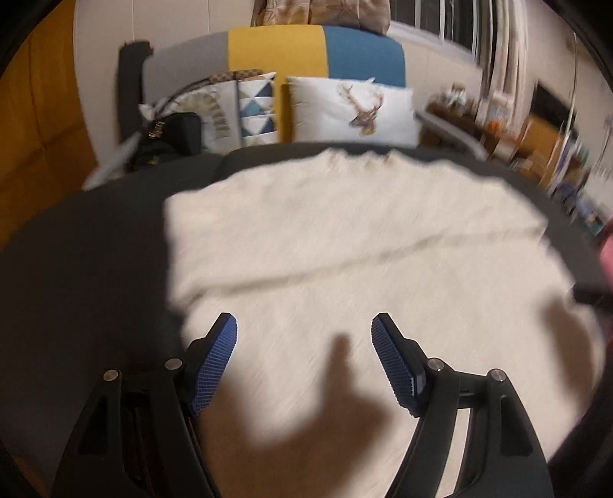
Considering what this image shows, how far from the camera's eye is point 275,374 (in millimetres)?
115

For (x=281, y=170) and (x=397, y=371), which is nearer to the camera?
(x=397, y=371)

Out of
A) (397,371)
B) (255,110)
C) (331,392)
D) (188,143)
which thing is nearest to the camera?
(397,371)

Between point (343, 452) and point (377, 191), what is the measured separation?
224mm

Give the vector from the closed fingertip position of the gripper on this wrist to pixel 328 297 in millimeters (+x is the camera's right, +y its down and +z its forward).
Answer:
(17, -8, 20)

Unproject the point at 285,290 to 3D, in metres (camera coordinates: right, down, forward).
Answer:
(-0.011, 0.023, 0.153)

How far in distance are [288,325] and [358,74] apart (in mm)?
1005

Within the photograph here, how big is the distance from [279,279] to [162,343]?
10.3cm

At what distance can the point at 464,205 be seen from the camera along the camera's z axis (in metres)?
0.241

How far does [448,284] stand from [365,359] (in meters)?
0.096

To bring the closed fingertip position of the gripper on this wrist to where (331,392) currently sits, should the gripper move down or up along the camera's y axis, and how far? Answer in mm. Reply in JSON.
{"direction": "down", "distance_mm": 37}

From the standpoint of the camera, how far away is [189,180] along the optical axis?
0.308m

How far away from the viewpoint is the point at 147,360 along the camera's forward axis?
5.23 inches

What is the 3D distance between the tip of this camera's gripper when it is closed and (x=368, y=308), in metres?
0.046

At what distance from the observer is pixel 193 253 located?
16.4cm

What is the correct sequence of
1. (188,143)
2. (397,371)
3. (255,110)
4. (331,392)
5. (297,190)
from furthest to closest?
(255,110)
(188,143)
(297,190)
(331,392)
(397,371)

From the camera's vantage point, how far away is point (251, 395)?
106 mm

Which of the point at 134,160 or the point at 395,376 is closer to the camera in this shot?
the point at 395,376

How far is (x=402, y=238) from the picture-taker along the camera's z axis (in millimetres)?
195

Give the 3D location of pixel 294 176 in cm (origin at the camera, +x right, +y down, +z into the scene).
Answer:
(-0.8, -8.3, 23.5)

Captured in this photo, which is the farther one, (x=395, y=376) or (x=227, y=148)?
(x=227, y=148)

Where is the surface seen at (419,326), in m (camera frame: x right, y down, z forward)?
(0.076, 0.046, 0.136)

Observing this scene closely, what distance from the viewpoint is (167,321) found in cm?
15.7

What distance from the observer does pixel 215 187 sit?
210 mm

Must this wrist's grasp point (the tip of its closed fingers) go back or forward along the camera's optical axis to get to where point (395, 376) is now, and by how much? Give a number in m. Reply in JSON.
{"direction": "back", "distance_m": 0.053}

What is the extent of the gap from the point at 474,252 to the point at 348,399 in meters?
0.183

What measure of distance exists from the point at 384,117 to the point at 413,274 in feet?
2.624
